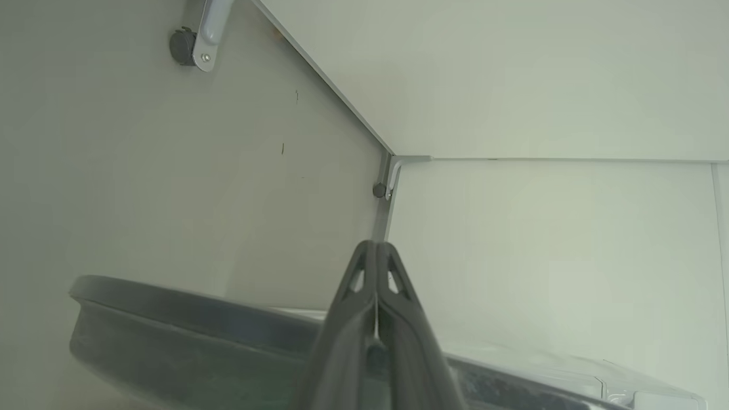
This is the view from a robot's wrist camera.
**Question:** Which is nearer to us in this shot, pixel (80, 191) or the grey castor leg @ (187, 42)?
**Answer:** Pixel (80, 191).

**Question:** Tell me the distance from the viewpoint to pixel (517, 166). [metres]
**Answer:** 1.047 metres.

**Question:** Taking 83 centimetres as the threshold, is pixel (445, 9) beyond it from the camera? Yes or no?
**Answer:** No.

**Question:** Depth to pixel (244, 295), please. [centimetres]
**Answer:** 65.9 centimetres.

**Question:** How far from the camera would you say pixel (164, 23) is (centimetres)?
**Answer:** 55.6 centimetres.

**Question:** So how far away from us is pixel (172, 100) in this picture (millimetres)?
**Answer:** 563 millimetres.

